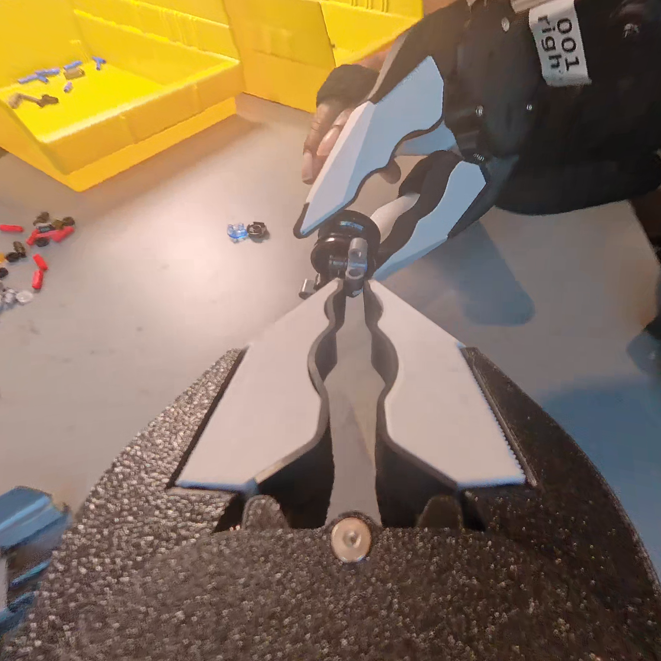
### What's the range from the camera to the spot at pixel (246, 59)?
38.1 centimeters

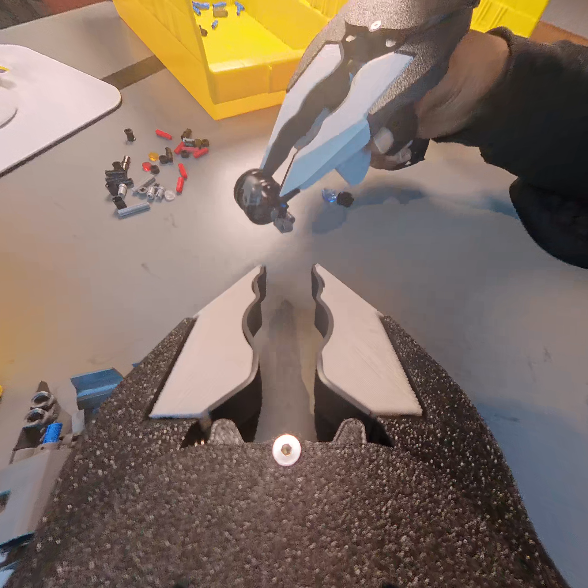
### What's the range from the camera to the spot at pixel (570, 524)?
14.4 centimeters

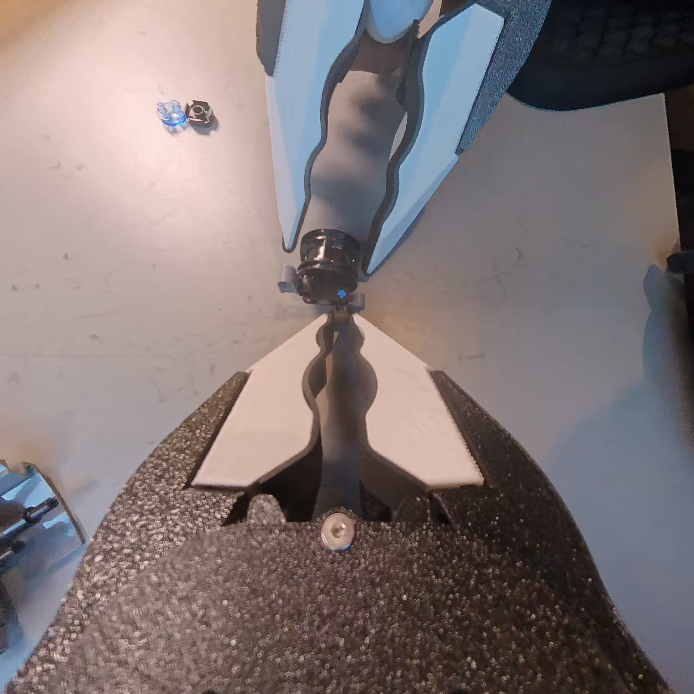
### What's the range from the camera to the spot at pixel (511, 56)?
10.7 centimeters

